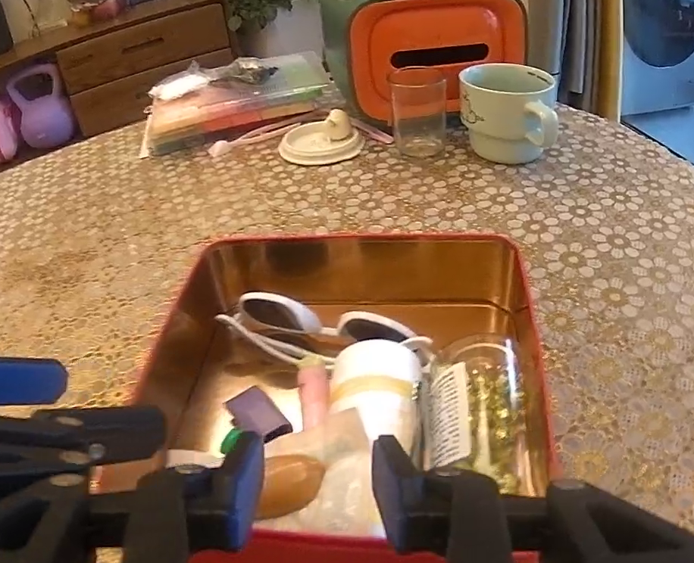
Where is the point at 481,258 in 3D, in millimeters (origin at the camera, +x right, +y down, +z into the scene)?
(76, -14, 315)

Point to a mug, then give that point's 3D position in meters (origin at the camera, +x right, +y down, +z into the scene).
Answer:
(507, 112), at (0.138, -0.145, 0.454)

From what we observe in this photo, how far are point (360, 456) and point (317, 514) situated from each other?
0.092 feet

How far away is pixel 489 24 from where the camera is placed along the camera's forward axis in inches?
19.78

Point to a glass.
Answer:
(417, 110)

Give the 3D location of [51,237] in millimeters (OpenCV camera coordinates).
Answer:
(-284, -45, 490)

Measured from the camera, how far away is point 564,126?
55.7cm

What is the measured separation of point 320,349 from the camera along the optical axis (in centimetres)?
31.8

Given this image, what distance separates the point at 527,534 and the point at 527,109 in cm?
42.6

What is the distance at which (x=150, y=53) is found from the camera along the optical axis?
1.482 meters

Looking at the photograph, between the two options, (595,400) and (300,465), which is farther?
(595,400)

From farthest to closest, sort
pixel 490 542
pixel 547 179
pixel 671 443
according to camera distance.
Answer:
pixel 547 179
pixel 671 443
pixel 490 542

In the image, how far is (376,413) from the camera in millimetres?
232

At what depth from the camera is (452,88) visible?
20.63 inches

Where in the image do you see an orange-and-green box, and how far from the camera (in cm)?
(428, 44), 50.4 cm

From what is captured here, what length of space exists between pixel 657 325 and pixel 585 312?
5.0 centimetres

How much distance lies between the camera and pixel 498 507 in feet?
0.263

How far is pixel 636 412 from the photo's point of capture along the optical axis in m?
0.277

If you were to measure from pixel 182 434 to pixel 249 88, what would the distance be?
15.85 inches

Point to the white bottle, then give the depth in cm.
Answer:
[376,381], 24.8 cm

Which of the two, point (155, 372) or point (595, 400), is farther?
point (595, 400)
